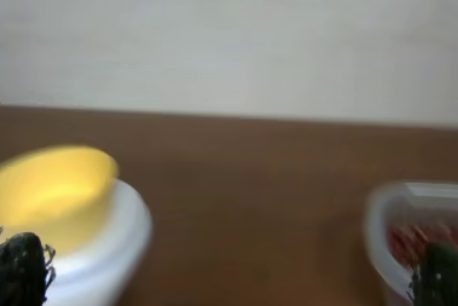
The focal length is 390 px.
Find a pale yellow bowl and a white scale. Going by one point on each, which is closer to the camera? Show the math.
Pale yellow bowl: at (41, 194), depth ≈ 38.7 cm
White scale: at (96, 270), depth ≈ 32.2 cm
Compare the depths: 32.2 < 38.7
Closer: white scale
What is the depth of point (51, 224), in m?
0.30
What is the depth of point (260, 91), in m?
0.64
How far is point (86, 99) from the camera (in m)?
0.72
